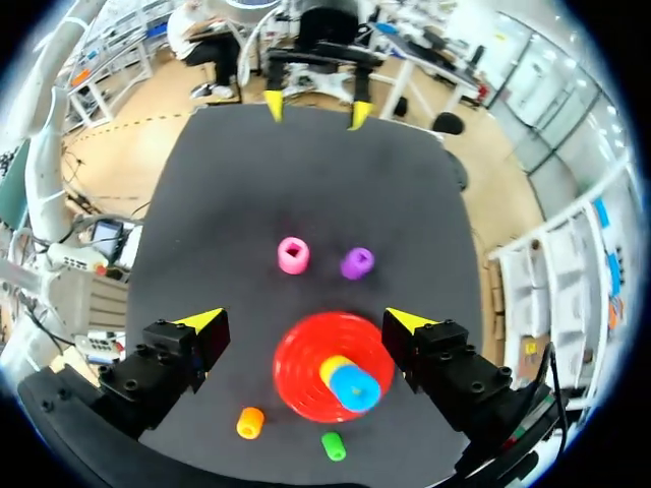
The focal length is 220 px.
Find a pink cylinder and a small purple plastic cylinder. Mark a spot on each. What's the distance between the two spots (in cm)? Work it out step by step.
Pink cylinder: pixel (292, 249), depth ~ 28.3 cm
Small purple plastic cylinder: pixel (358, 263), depth ~ 27.8 cm
Gap in the image plane ~ 8.9 cm
Depth gap = 28.3 - 27.8 = 0.5 cm
Straight-line distance = sqrt(gap in the image plane**2 + depth gap**2) = sqrt(8.9**2 + 0.5**2) = 8.9 cm
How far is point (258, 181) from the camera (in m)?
0.37
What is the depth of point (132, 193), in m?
1.16
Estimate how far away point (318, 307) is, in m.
0.30
